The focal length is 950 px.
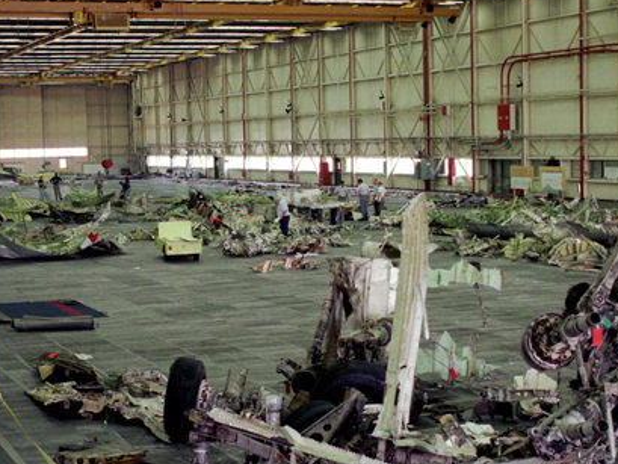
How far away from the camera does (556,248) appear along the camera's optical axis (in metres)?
22.2

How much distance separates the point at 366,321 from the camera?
34.8ft

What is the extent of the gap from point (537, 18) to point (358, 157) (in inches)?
592

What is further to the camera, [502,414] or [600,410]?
[502,414]

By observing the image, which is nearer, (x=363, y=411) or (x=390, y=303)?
(x=363, y=411)

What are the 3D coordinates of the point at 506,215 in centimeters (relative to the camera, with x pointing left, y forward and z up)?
(-600, 2897, 50)

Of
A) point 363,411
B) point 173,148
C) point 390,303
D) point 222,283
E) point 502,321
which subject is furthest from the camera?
point 173,148

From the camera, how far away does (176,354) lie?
43.0ft

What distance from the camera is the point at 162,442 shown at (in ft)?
30.2

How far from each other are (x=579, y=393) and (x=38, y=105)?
76.6m

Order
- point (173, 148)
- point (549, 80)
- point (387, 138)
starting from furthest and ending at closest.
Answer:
point (173, 148) → point (387, 138) → point (549, 80)

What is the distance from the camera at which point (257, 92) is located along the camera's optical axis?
60580mm

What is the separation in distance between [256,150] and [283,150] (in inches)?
146

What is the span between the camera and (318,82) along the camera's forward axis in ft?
176

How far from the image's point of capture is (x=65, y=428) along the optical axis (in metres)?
9.68

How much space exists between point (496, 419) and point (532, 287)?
366 inches

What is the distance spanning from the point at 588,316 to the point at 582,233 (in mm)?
15766

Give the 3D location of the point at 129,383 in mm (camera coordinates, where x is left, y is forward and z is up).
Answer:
(2090, 10912, -1756)

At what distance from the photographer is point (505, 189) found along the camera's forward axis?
41535 millimetres

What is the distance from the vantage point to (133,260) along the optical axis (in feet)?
81.5

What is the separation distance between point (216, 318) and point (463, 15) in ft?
99.2

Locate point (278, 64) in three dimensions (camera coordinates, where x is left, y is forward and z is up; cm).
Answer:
(185, 5783, 1023)

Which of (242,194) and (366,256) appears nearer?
(366,256)
